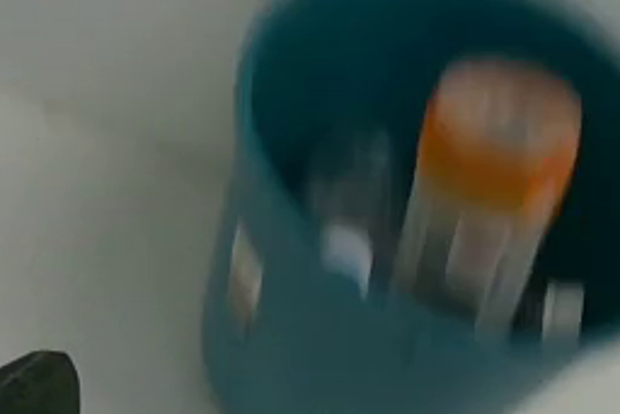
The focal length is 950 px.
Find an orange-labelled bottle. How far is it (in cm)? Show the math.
Position in the image: (488, 182)
Opposite edges: (414, 174), (555, 210)
Size in the image = √((555 - 414)² + (210 - 174)²) = 146 px
Real size ≈ 6.6 cm
Distance = focal length × real size / size in the image = 950 × 6.6 / 146 = 42.9 cm
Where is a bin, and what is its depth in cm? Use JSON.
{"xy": [313, 376], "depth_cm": 47.7}
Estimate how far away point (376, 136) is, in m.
0.592
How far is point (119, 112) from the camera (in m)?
0.700
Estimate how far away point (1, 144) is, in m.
0.681
